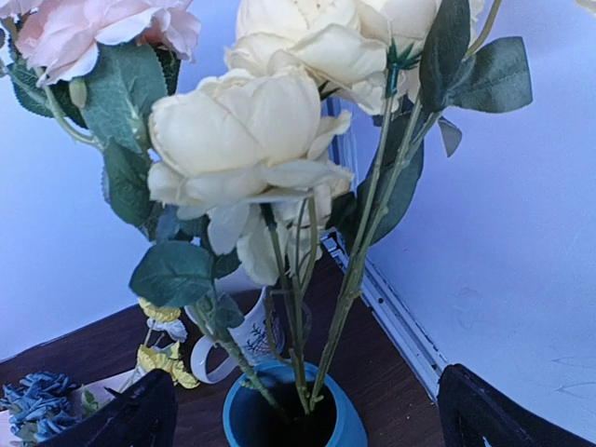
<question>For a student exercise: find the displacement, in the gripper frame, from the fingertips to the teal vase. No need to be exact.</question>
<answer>1 inch left, then 4 inches down, then 2 inches forward.</answer>
